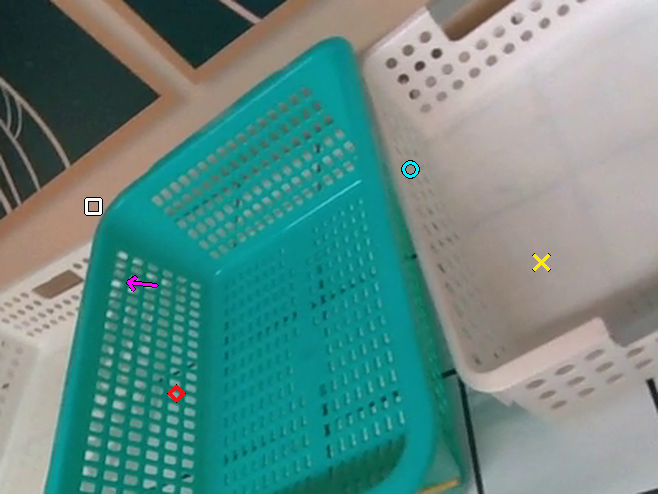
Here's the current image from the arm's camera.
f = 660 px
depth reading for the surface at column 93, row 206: 700 millimeters
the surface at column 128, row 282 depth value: 531 millimeters
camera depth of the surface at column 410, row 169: 411 millimeters
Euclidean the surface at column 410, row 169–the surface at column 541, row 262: 99 millimeters
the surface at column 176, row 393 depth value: 493 millimeters
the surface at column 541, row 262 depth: 386 millimeters
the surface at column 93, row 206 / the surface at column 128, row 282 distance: 202 millimeters
